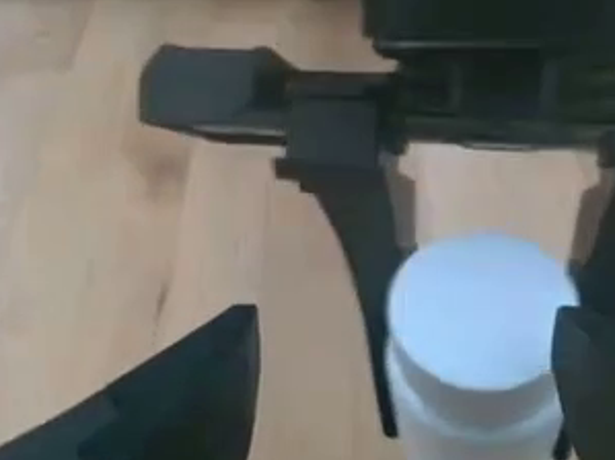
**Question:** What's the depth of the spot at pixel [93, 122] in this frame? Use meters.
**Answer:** 0.439

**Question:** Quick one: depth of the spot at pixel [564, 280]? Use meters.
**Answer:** 0.128

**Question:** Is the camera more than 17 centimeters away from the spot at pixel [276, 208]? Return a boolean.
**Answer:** true

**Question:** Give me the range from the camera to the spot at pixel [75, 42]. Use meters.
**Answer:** 0.490

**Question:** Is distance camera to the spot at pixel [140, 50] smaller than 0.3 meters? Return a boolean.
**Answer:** false

